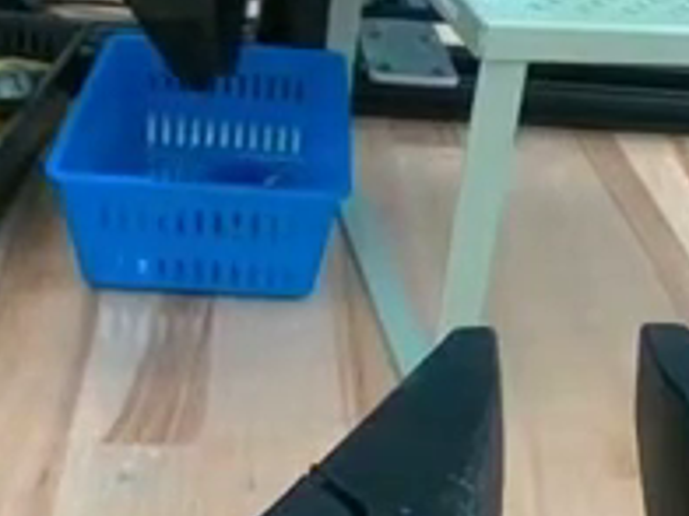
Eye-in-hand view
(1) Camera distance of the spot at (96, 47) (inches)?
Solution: Around 23.1 inches.
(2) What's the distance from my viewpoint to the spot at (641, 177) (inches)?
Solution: I'd say 23.8 inches.
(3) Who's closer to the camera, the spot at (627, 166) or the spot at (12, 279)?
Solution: It looks like the spot at (12, 279) is nearer.
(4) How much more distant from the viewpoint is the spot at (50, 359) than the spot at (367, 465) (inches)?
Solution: Depth difference is 13.9 inches.
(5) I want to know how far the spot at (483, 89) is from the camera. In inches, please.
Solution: 14.1 inches, roughly.
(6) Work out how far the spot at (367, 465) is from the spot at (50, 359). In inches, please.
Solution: Looks like 14.5 inches.
